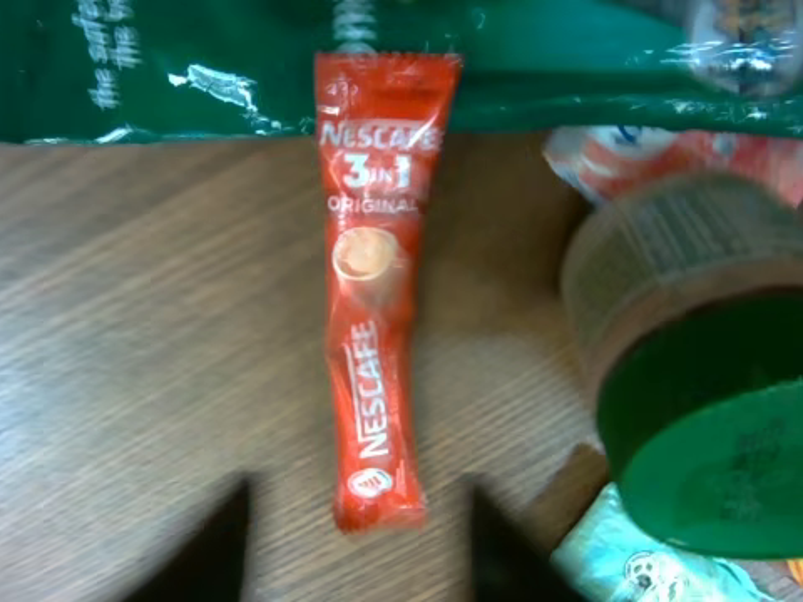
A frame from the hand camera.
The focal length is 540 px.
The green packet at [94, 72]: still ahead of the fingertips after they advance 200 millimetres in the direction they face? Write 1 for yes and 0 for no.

0

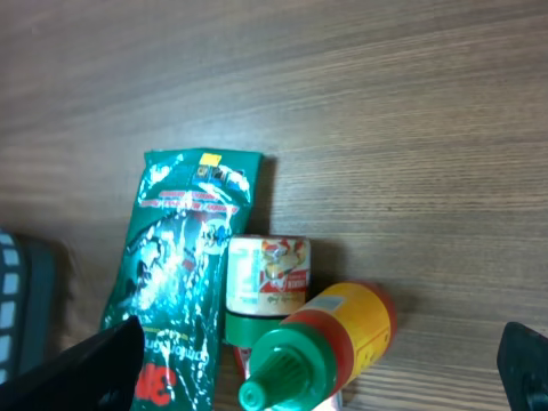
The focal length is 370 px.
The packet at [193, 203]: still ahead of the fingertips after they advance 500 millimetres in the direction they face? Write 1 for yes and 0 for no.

0

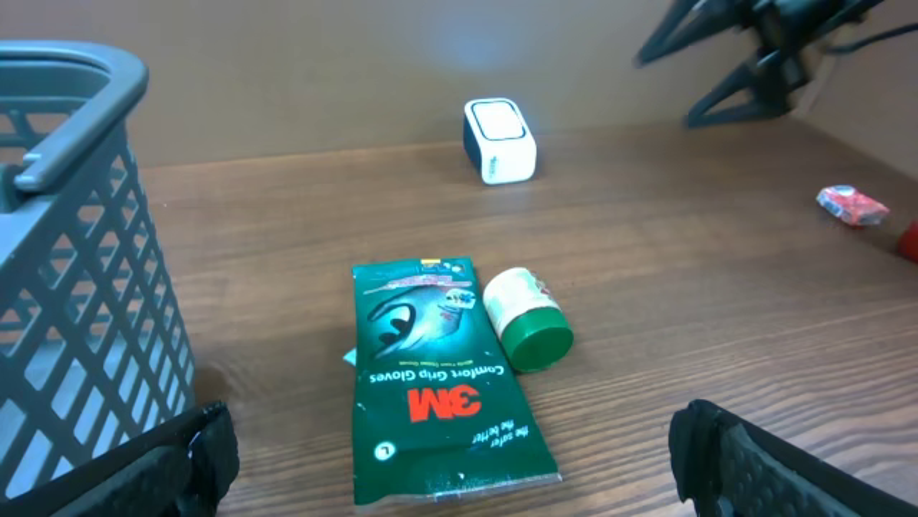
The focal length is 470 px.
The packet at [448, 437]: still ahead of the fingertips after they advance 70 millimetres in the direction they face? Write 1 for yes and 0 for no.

1

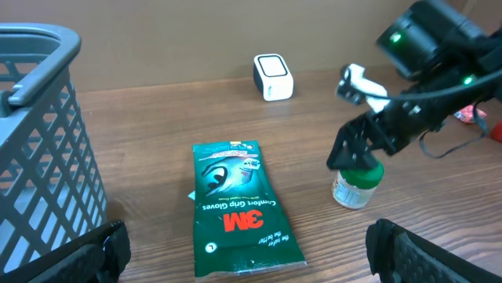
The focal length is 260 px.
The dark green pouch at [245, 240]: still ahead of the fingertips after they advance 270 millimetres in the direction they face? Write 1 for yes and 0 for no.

0

